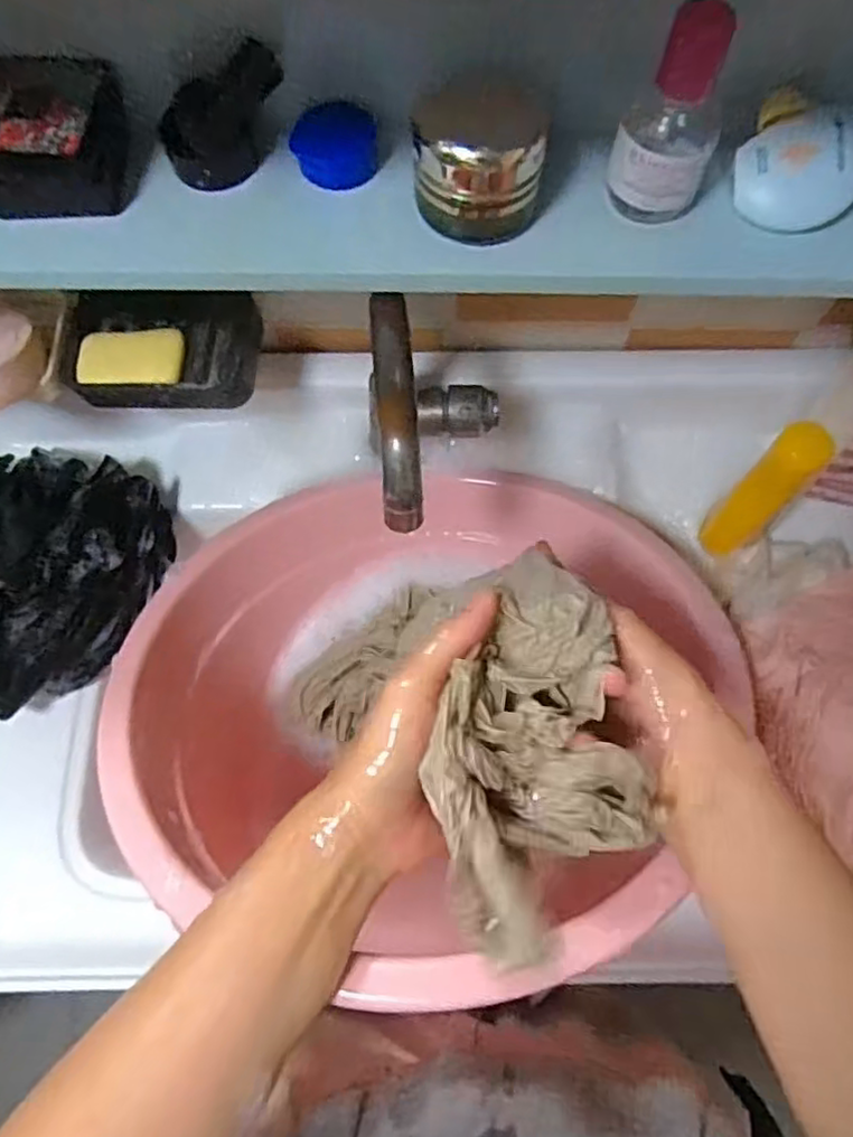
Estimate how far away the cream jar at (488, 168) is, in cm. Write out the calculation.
Edge pixels: (480, 73), (480, 245)
Real size ≈ 8.9 cm
Size in pixels = 245 - 73 = 172 px
Focal length ≈ 730 px
Distance = focal length · real size / size in pixels = 730 · 8.9 / 172 = 37.8 cm
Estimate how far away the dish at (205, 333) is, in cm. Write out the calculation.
Edge pixels: (59, 349), (261, 349)
Real size ≈ 15.2 cm
Size in pixels = 261 - 59 = 202 px
Distance = focal length · real size / size in pixels = 730 · 15.2 / 202 = 54.9 cm
